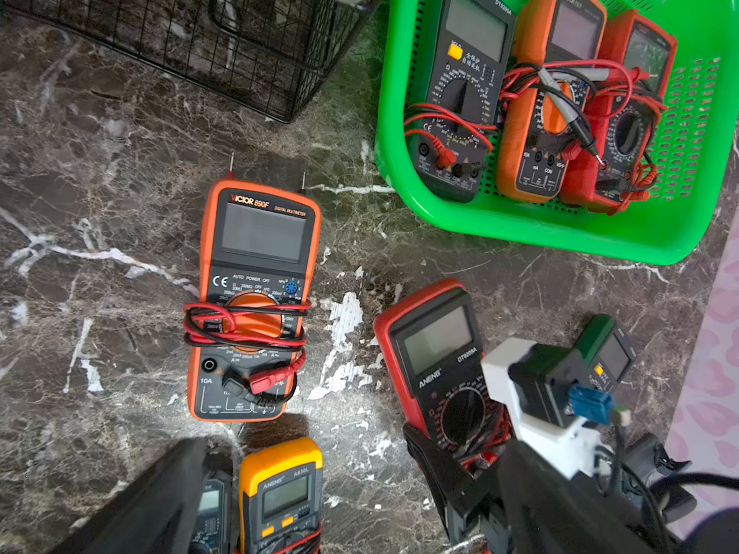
If this photo were flipped upside down, would the yellow ANENG meter appear below the black multimeter near (460, 53)?
A: yes
B: no
=> B
If the arm must stay on the far side of the black multimeter near (460, 53) from the yellow ANENG meter, which side of the black multimeter near (460, 53) should it be on, left or right?
A: left
B: right
=> B
Suppose a light puff of air blows the black multimeter near (460, 53) slightly toward the camera's left. Do the black multimeter near (460, 53) and the yellow ANENG meter end up closer together or further apart?
A: further apart
B: closer together
=> B
With the gripper at the image centre, which of its sides is more likely to bump the green basket near (653, 234), left or right?
A: left
B: right
=> B
